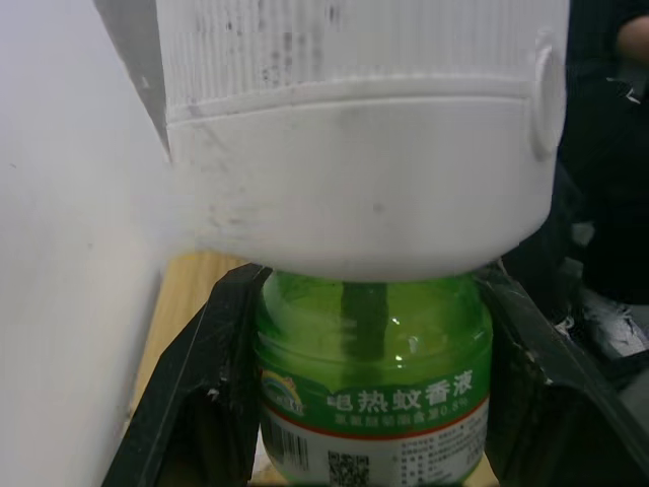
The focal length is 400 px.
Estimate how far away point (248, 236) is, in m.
0.054
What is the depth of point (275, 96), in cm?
5.0
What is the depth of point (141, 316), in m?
0.412
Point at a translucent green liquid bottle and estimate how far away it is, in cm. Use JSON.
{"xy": [375, 369], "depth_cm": 5.7}
